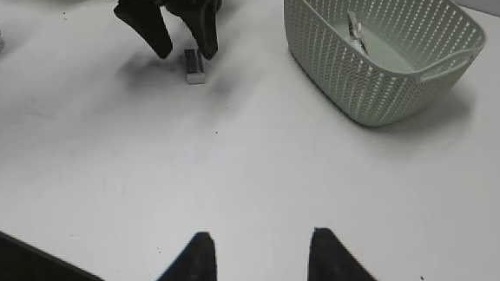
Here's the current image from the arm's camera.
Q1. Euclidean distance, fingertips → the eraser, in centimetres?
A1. 41 centimeters

